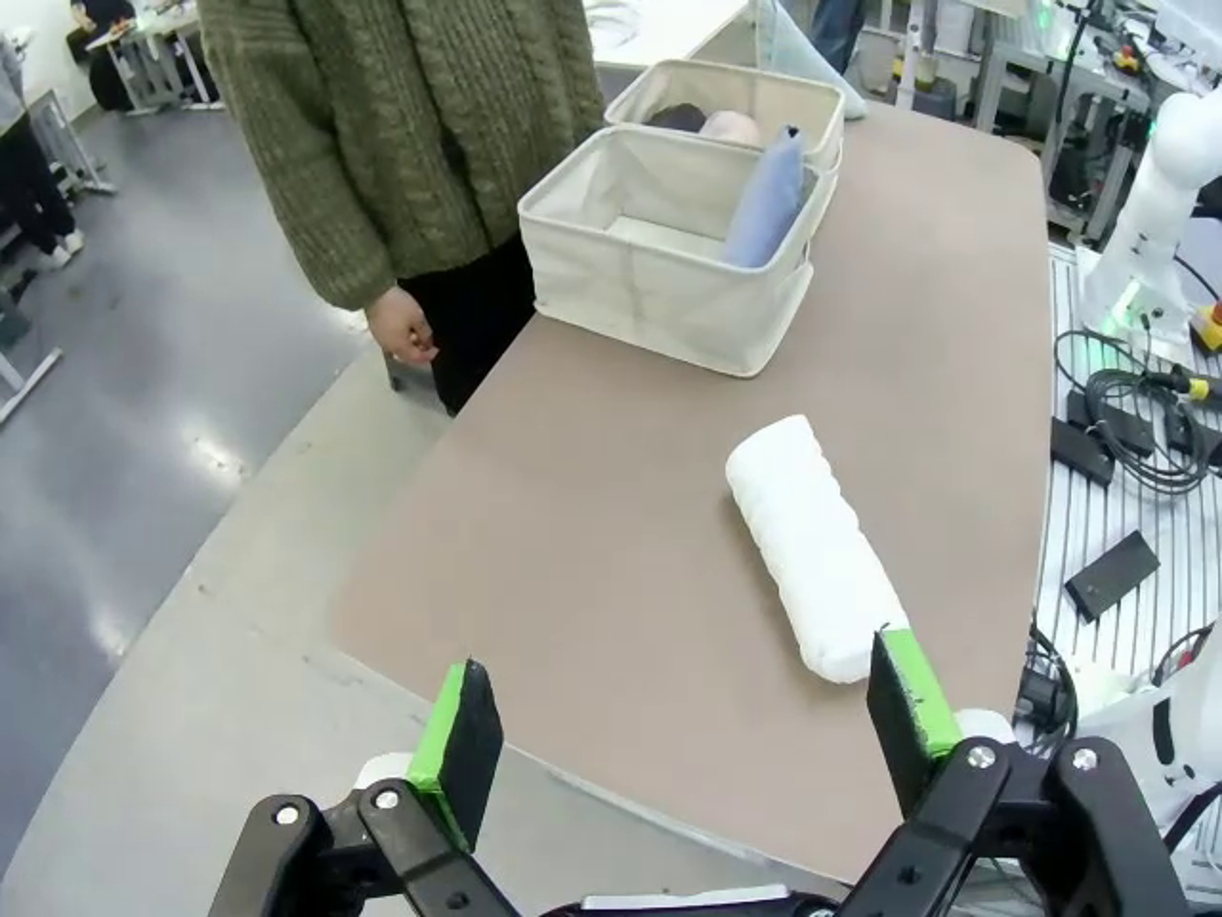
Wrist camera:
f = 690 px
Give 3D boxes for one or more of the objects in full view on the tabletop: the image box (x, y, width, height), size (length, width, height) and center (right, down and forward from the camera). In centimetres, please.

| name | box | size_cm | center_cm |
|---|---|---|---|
| white rolled towel | [726, 416, 183, 268] | [21.3, 8.0, 7.8] | [16.2, 8.3, 54.4] |

